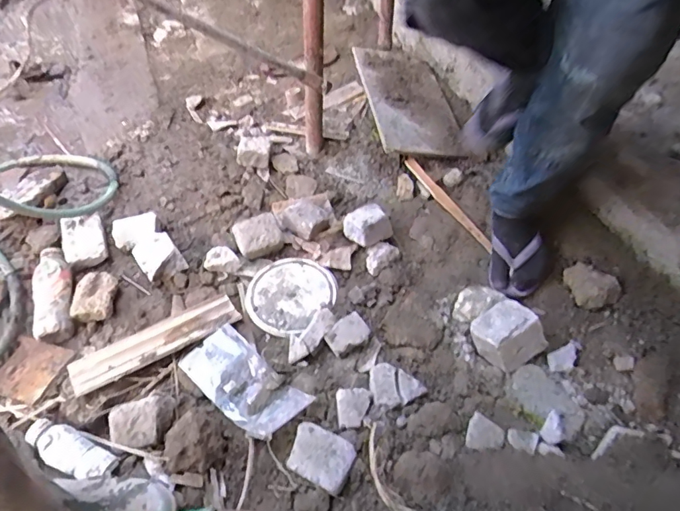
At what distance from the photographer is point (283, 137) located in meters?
1.27

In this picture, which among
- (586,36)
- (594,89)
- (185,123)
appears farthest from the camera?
(185,123)

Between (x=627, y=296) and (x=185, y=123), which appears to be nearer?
(x=627, y=296)

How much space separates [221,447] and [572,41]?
2.481 ft

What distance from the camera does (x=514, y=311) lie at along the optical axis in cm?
83.3

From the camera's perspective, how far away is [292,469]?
28.22 inches

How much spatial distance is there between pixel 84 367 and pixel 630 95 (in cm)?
92.6

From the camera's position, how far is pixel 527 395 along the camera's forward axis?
31.00 inches

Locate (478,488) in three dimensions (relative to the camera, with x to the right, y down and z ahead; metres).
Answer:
(0.198, 0.333, 0.681)

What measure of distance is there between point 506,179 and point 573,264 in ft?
0.70

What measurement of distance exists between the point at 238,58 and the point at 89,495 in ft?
4.42

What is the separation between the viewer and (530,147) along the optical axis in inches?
31.26

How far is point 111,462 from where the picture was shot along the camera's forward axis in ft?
2.37

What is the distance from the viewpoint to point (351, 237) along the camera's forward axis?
101.3 centimetres

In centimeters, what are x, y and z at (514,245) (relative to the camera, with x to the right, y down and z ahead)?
(34.8, -2.0, 94.7)

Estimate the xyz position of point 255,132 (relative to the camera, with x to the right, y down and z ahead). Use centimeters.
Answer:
(-22.8, -33.1, 128.6)

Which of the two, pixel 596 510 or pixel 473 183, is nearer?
pixel 596 510

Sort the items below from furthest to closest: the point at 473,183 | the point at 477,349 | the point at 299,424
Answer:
1. the point at 473,183
2. the point at 477,349
3. the point at 299,424

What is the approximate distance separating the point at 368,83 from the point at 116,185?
0.67m

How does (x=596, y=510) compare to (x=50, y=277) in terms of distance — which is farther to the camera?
(x=50, y=277)

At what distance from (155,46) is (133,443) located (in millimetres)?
1429

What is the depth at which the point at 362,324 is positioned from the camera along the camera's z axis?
84.9 cm

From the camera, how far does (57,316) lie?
0.85 m
